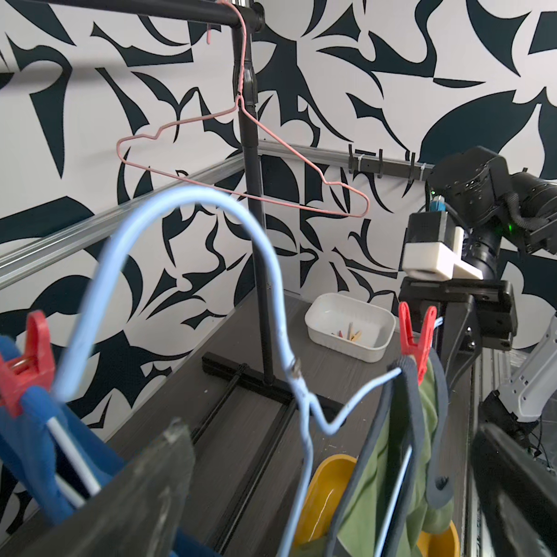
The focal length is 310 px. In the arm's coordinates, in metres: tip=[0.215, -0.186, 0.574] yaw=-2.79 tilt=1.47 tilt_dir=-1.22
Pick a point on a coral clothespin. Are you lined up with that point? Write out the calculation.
Coral clothespin: at (411, 349)
Where the gripper would land if it went straight down: below the picture
Offset right in the picture: about 0.064 m
Offset up in the picture: about 0.111 m
Picture right, in the arm's axes = (cos(yaw), sin(yaw)) = (cos(-2.79), sin(-2.79)) = (-0.939, -0.344)
Picture up, in the arm's axes = (-sin(yaw), cos(yaw)) = (0.344, -0.939)
Move = offset right * picture right + offset up * picture up = 0.064 * (-0.939, -0.344) + 0.111 * (0.344, -0.939) = (-0.022, -0.126) m
Target = tip + move = (0.215, -0.186) + (-0.022, -0.126) = (0.193, -0.312) m
Length of the move = sqrt((-0.022)^2 + (-0.126)^2) = 0.128 m
Lined up (within 0.02 m)? 0.128 >= 0.02, so no
